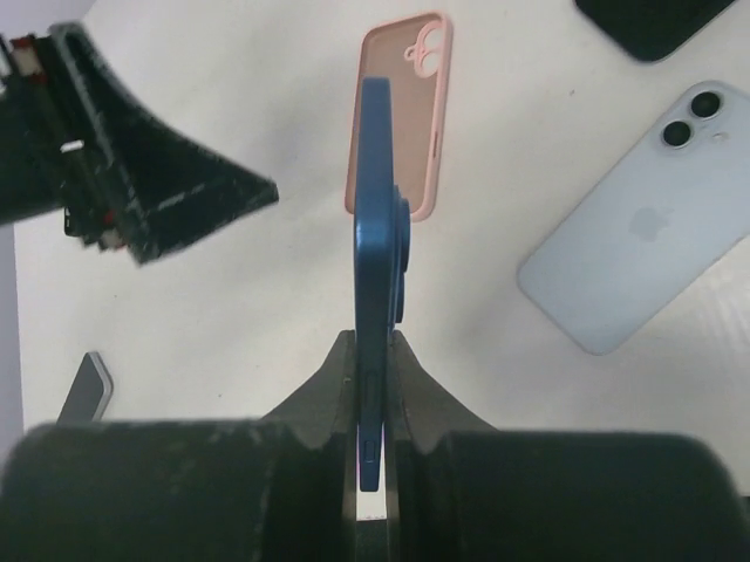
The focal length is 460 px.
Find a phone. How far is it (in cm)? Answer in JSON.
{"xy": [665, 213], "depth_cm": 23.9}
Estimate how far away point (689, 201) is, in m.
0.23
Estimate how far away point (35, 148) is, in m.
0.20
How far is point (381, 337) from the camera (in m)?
0.10
